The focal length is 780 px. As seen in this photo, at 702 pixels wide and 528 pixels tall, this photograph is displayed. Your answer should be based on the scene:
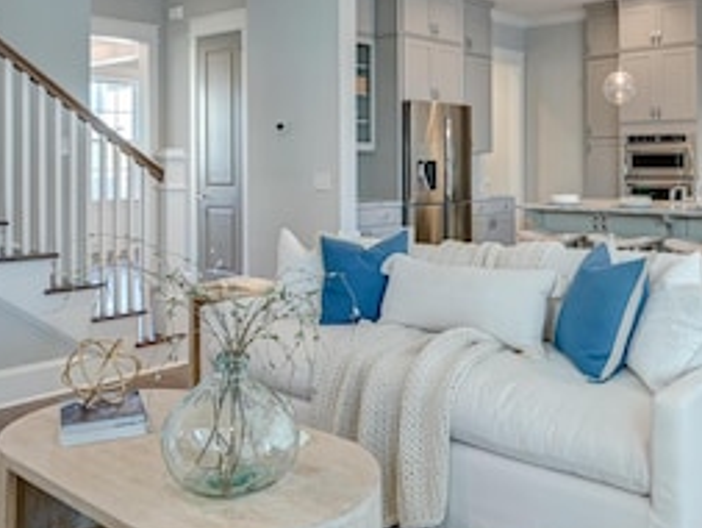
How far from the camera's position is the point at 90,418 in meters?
2.32

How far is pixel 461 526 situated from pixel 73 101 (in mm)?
3229

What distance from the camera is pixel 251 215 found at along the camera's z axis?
634 centimetres

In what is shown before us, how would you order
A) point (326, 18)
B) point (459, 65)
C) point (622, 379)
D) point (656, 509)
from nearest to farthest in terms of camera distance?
1. point (656, 509)
2. point (622, 379)
3. point (326, 18)
4. point (459, 65)

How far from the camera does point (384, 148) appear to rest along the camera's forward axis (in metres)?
6.30

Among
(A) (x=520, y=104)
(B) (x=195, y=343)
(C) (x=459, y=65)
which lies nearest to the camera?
(B) (x=195, y=343)

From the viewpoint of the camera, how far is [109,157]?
15.6ft

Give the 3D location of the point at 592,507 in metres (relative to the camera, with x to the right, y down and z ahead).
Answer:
(0.70, 0.69, 2.26)

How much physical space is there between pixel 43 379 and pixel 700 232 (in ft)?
13.8

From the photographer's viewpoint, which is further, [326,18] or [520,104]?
[520,104]

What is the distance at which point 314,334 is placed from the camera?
9.45 ft

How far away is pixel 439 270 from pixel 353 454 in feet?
3.79

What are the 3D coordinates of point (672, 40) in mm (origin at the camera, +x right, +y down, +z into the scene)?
(3073, -2124, 6919)

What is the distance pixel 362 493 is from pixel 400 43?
4910mm

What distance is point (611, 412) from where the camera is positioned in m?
2.28

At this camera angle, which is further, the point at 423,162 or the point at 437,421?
the point at 423,162

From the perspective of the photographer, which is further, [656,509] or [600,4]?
[600,4]

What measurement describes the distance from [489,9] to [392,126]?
87.7 inches

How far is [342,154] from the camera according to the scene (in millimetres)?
5513

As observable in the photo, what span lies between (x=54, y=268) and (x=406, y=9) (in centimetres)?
340

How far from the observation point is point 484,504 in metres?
2.54

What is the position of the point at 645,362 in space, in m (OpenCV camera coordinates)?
(0.93, 0.30, 2.39)

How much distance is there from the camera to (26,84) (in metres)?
4.36
